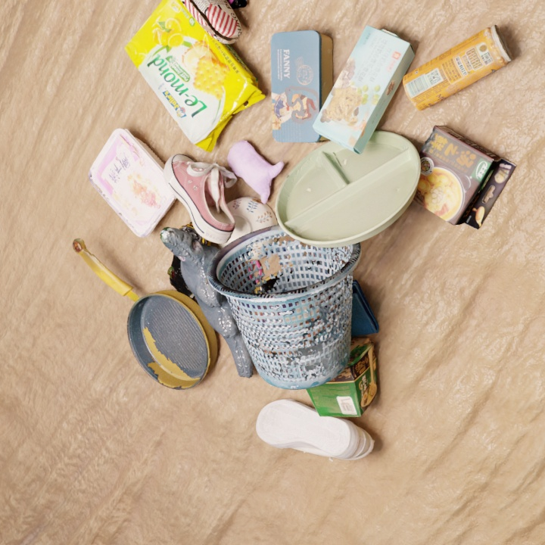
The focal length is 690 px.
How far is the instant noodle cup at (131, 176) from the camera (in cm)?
128.7
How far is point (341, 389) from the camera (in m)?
1.101
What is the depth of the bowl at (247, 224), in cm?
119.6
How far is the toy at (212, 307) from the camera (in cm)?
120.1
